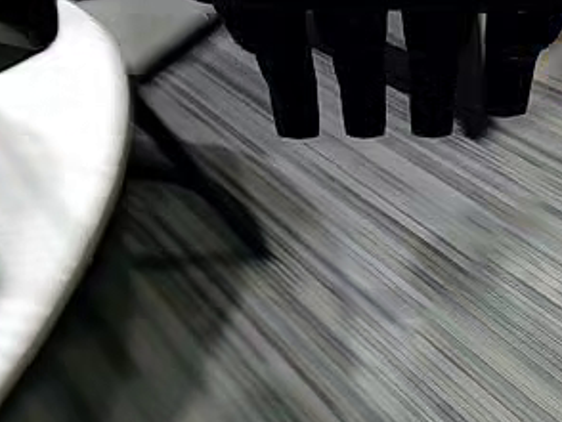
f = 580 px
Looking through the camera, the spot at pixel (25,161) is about 631 mm away.
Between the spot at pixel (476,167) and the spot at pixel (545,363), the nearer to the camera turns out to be the spot at pixel (545,363).
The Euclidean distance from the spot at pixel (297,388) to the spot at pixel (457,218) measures 299 mm.
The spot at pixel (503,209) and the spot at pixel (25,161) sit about 553 mm from each other.
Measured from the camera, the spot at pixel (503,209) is 731 mm away.
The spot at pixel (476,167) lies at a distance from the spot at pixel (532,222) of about 121 mm.
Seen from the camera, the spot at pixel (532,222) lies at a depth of 705 mm.
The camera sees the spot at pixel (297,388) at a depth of 721 mm.
